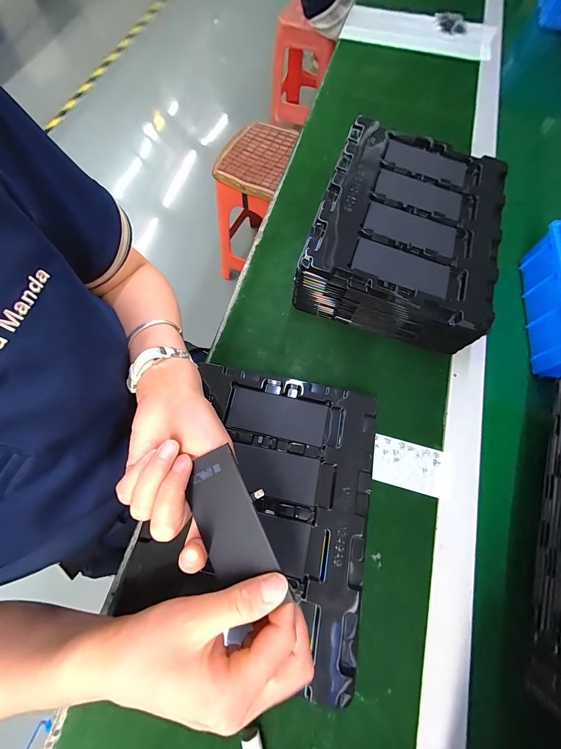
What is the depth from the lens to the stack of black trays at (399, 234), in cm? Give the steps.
Edge pixels: (438, 141), (377, 334)
Actual span parallel to the image plane ≈ 26.7 cm
Apparent span = sqrt((438 - 377)^2 + (334 - 141)^2) = 202 px
Focal length ≈ 280 px
Depth = focal length * actual span / apparent span = 280 * 26.7 / 202 = 37.0 cm
